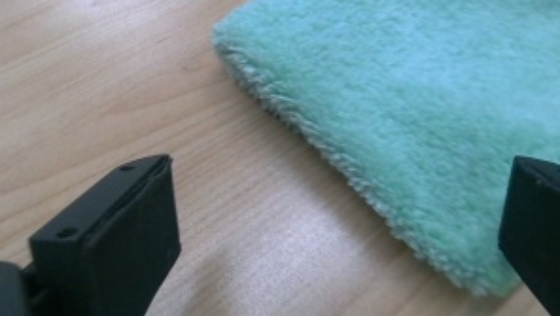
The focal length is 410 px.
Q1. How far away does the spot at <332, 44> sit from the point where this was shot in cm? No need to be exact.
A1. around 14 centimeters

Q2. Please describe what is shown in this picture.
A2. A fluffy, mint-green cloth lies on a light wooden surface, with the black fingers of a gripper visible at the left and right edges.

Q3. Tell me the distance from the viewpoint to the green cloth at pixel <451, 89>. Answer in cm. No need to be exact.
A3. around 13 centimeters

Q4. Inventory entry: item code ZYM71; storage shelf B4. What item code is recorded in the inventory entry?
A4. The recorded item code is ZYM71.

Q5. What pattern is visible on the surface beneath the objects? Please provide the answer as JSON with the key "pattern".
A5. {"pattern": "wood grain"}

Q6. Please report the distance between the lens and the spot at <371, 298>. Answer in cm. No need to be exact.
A6. around 12 centimeters

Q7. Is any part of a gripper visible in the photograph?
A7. Yes, it is.

